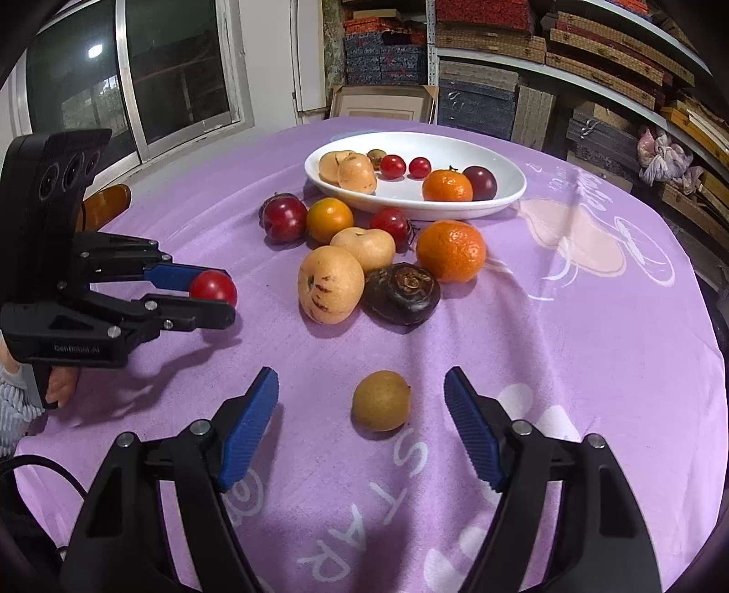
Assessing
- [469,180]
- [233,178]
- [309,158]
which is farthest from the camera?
[233,178]

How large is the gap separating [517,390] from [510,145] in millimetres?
602

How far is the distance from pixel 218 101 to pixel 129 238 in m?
1.47

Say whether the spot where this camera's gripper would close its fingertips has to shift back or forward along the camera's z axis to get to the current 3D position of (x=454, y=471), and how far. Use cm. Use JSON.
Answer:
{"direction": "back", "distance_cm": 2.2}

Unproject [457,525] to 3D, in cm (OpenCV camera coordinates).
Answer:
(4.3, 10.0, 8.8)

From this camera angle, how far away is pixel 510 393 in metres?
0.13

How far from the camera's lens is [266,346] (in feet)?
0.54

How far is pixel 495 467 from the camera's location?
60 mm

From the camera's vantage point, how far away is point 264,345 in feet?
0.54

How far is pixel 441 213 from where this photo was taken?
0.22m

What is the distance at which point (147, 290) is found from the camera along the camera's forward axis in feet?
0.68

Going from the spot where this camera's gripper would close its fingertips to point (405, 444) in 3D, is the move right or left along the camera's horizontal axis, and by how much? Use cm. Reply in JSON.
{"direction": "right", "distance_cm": 2.0}

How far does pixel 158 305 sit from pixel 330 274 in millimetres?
94

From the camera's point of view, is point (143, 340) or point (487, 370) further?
point (487, 370)

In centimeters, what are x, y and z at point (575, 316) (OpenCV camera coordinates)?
(16.3, 1.2, 16.6)

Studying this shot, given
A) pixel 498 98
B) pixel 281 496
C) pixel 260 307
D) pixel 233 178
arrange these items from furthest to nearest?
1. pixel 498 98
2. pixel 233 178
3. pixel 260 307
4. pixel 281 496

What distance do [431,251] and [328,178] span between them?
171 mm

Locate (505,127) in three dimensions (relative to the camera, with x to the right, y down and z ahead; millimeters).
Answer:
(695, -820, 1015)

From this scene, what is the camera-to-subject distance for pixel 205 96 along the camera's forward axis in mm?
997

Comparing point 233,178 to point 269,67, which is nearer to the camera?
point 233,178

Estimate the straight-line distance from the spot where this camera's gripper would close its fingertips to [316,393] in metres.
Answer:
0.03

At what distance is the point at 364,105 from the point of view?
1.27m

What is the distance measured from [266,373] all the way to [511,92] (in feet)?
4.73

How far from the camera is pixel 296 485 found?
0.11 meters

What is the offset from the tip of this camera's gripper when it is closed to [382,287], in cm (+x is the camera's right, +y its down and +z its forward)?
(1.2, -4.4, 3.6)

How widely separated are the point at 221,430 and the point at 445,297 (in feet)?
0.52

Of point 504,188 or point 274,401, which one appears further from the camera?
point 504,188
